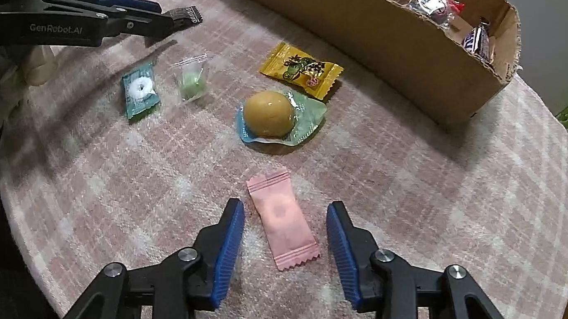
If motion from the small pink packet seen at (293, 245)'s position to the teal packet seen at (142, 98)'s position continued one more equal step, would it end up to the left or right of the teal packet seen at (142, 98)?
left
Which is horizontally closer to the image's left edge, the teal packet seen at (142, 98) or the yellow packet seen at (289, 64)?
the teal packet
If the cardboard box seen at (399, 44) were pushed to the left in the image, would it end up nearer the photo's centre?
yes
